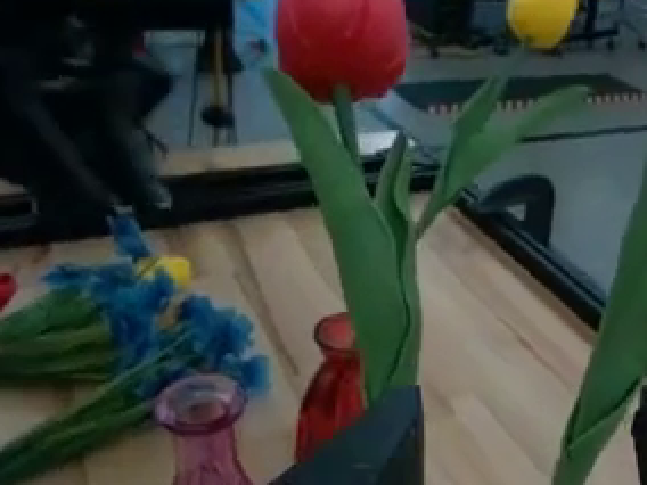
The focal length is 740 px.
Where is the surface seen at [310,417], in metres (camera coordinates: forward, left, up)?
(0.410, 0.006, -0.097)

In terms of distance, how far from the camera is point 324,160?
18.5 cm

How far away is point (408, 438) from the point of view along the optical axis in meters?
0.088

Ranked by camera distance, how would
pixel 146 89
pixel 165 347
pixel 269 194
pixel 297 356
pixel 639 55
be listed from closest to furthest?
pixel 146 89, pixel 165 347, pixel 297 356, pixel 269 194, pixel 639 55

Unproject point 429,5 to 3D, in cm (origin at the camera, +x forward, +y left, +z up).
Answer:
(462.8, -66.9, 146.8)

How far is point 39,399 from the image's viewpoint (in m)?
0.515

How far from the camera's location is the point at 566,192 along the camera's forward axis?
109.94 inches

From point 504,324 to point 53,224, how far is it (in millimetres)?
401

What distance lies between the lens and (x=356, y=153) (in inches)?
7.35

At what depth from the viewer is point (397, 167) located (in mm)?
220

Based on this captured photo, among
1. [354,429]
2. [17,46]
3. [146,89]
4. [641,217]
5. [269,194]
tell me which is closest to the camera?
[354,429]

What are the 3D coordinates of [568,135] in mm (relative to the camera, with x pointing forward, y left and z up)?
(3311, -1132, 501)

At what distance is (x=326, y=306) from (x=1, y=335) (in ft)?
0.752

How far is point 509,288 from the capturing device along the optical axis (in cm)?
63.3

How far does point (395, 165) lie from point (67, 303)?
0.411 m

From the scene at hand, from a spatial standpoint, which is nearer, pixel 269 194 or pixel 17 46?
pixel 17 46

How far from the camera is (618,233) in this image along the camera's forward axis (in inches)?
98.15

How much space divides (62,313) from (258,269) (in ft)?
0.531

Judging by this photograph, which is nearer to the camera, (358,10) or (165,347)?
(358,10)

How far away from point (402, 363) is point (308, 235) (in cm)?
51.9

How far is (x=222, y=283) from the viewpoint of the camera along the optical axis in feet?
2.104

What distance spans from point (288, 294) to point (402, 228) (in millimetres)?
423

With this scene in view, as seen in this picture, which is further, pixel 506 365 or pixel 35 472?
pixel 506 365
